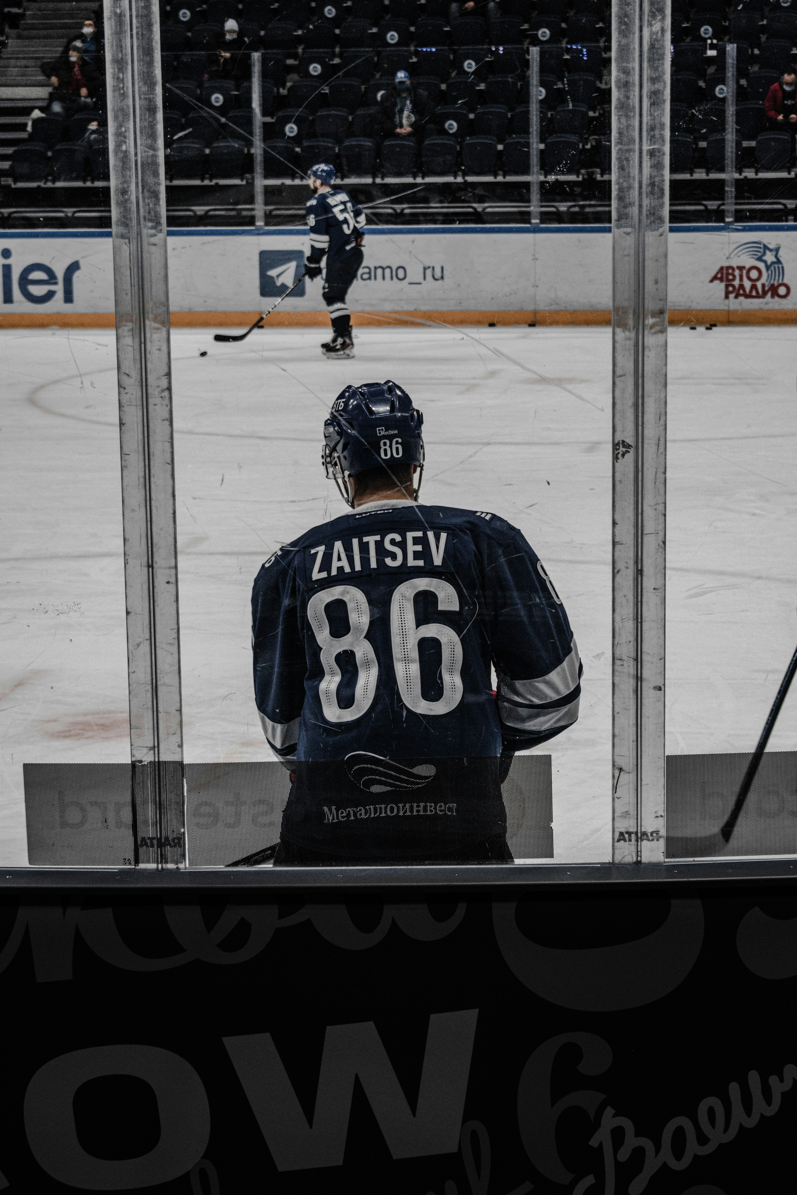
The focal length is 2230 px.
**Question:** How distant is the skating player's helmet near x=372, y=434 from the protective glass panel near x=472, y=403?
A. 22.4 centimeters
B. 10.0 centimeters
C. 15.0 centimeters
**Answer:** A

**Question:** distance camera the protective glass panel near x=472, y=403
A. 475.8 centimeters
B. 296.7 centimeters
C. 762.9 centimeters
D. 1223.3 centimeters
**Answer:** A

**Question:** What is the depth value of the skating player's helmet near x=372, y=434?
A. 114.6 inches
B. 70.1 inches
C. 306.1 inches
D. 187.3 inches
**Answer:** D

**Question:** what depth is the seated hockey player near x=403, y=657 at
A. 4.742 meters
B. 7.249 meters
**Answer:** A

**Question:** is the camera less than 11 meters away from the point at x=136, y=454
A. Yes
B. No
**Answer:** A

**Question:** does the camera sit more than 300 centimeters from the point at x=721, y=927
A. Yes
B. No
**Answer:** A

